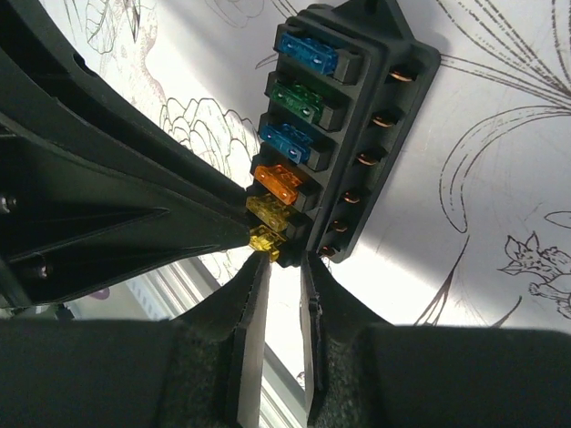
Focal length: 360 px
What distance separates the surface at (440,92) from the camera, in millimeters? Return JSON.
Answer: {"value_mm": 115}
How far is the surface at (412,18) from the surface at (440,92), in millimeters? Return JSON.
Answer: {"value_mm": 25}
how about the surface at (10,100), is it farther than 60 mm from the camera
Return JSON.
Answer: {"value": true}
The surface at (71,274) closer than the surface at (85,385)? Return JSON.
Answer: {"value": false}
